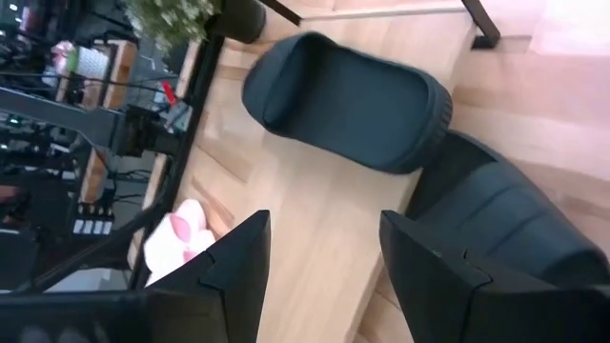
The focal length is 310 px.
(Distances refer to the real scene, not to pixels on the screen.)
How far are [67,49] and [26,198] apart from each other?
79.5cm

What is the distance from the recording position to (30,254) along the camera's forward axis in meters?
1.49

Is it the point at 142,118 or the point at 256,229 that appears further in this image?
the point at 142,118

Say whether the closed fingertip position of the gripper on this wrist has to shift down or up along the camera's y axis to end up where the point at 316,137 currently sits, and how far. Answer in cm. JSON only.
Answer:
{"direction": "up", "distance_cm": 4.5}

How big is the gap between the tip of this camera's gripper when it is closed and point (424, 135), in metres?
0.11

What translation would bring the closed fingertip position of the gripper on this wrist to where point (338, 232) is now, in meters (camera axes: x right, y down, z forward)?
(0.019, 0.036, 0.155)

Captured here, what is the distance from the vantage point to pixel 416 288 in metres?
0.08

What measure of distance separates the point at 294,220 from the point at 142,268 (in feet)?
1.76

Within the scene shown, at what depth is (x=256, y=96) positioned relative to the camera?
28.8cm

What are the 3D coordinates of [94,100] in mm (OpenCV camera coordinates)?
(-1052, -344, 1546)

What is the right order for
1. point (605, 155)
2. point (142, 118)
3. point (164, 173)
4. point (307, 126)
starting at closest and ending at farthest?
point (605, 155), point (307, 126), point (142, 118), point (164, 173)

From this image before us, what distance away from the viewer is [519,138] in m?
0.22

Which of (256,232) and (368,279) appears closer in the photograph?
(256,232)

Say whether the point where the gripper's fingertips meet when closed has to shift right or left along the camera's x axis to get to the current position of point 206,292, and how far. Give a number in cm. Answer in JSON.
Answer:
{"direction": "left", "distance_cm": 2.7}

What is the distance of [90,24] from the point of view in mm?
3745

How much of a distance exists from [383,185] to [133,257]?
2.411 feet

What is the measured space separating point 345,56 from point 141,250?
0.65 meters

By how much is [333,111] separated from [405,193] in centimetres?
8.7

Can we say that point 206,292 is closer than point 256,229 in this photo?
Yes

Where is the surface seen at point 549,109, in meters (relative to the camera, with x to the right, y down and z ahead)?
(0.166, -0.040, 0.207)

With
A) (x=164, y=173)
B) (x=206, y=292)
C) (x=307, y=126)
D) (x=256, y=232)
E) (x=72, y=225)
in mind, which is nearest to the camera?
(x=206, y=292)

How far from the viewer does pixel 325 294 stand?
263 millimetres

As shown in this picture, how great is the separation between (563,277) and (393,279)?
117 millimetres

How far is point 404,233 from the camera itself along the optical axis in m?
0.09

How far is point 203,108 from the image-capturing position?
0.62 meters

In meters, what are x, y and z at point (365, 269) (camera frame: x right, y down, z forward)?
(0.048, 0.078, 0.239)

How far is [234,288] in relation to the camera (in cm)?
6.0
